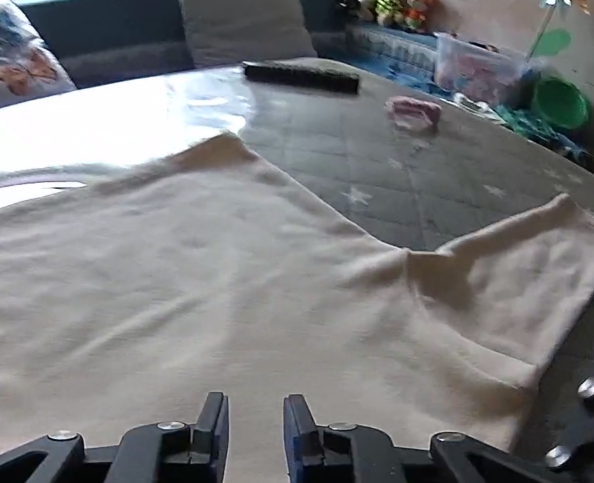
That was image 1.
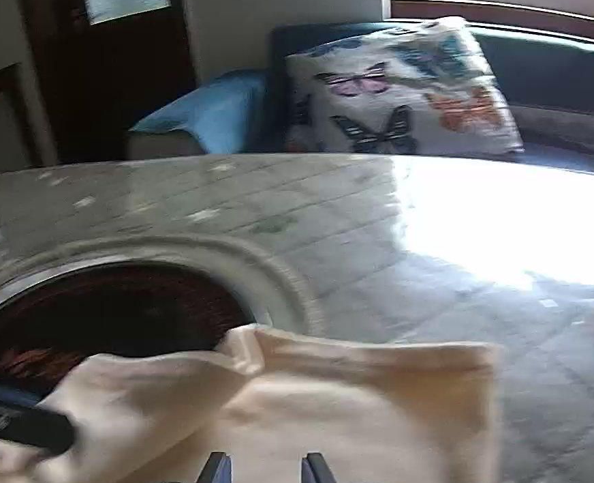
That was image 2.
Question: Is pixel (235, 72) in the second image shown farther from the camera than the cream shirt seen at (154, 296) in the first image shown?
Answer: Yep.

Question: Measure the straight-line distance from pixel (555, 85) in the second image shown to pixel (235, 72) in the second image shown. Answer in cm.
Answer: 112.6 centimetres.

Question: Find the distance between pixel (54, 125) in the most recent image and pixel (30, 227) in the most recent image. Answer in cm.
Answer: 217.4 centimetres.

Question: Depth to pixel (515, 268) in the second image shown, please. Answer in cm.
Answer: 31.5 centimetres.

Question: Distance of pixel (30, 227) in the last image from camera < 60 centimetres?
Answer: Yep.

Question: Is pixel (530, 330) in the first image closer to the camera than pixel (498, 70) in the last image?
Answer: Yep.

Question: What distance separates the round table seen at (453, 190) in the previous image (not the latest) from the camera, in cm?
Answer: 41.1 centimetres.

